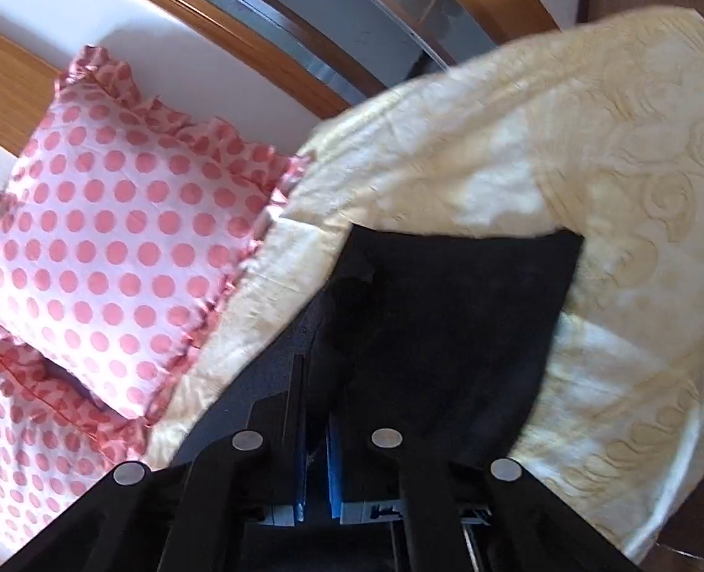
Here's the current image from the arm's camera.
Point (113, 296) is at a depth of 397 millimeters.
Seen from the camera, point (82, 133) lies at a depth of 374 millimeters.
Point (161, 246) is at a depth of 410 millimeters.
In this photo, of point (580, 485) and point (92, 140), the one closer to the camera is point (580, 485).
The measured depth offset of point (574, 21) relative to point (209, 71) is 624 millimeters.
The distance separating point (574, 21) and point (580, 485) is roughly 1888 millimeters.
